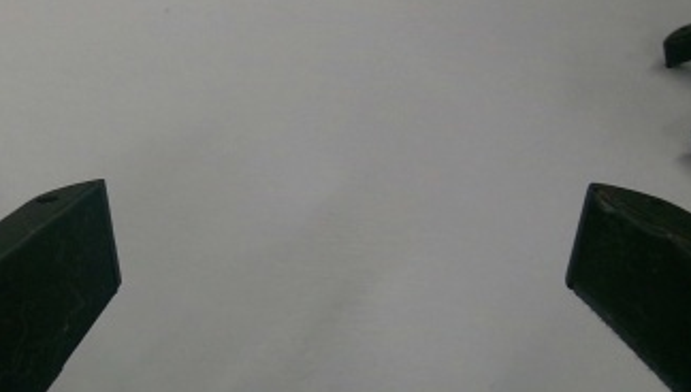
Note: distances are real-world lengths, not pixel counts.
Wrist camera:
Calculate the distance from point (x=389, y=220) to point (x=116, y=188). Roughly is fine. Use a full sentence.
In the real scene, point (x=389, y=220) and point (x=116, y=188) are separated by 5 inches, point to point.

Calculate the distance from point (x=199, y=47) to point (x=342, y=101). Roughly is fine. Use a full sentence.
In the real scene, point (x=199, y=47) and point (x=342, y=101) are separated by 4 inches, point to point.

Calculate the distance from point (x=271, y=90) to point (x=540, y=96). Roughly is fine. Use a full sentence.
In the real scene, point (x=271, y=90) and point (x=540, y=96) are separated by 6 inches, point to point.

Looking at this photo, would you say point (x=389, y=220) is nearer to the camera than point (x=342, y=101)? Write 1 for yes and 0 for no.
1

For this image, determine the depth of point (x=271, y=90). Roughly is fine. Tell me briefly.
The camera is separated from point (x=271, y=90) by 10 inches.

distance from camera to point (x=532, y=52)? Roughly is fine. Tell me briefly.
The distance from the camera to point (x=532, y=52) is 12 inches.

